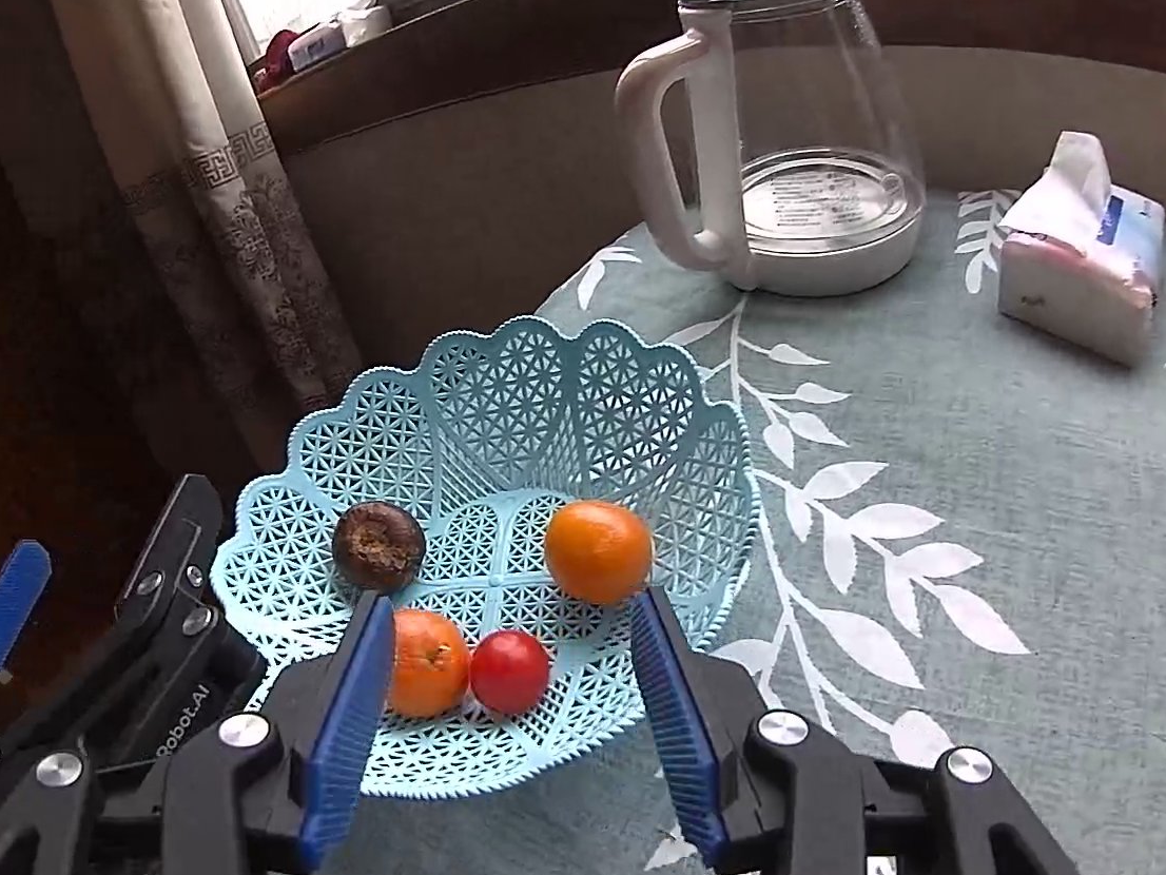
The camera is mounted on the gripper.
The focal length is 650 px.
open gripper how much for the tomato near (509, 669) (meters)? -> 0.028 m
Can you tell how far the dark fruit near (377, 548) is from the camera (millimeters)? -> 270 mm
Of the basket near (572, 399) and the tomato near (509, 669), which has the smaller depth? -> the tomato
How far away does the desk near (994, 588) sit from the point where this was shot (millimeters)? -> 184 mm
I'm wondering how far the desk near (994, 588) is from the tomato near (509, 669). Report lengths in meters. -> 0.179 m
